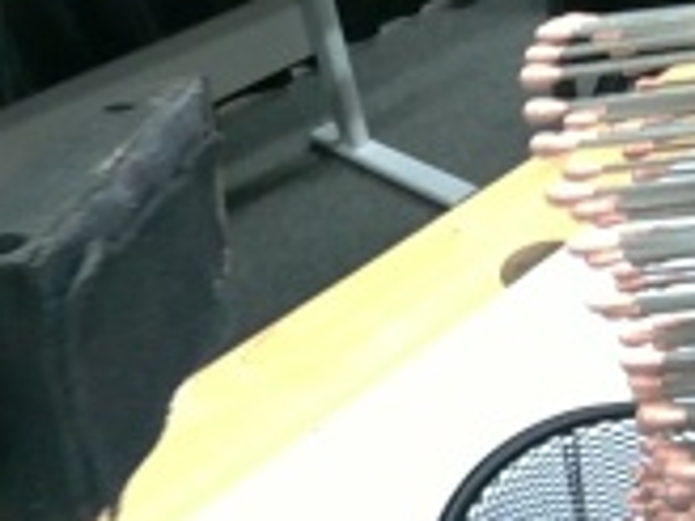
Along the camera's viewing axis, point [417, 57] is 230 centimeters out.
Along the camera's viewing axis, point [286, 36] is 179 centimeters out.
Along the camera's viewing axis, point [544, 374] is 38 centimeters out.
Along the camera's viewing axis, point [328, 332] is 46 centimeters out.
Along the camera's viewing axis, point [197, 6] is 195 centimeters out.
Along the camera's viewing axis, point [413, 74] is 223 centimeters out.
